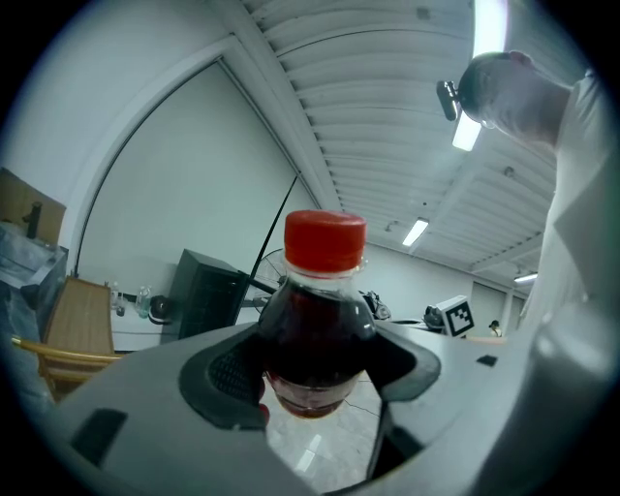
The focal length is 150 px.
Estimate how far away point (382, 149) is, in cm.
155.2
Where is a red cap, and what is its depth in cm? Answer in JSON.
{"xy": [325, 240], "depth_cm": 6.7}
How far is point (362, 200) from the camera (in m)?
2.78
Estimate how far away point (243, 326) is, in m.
0.08
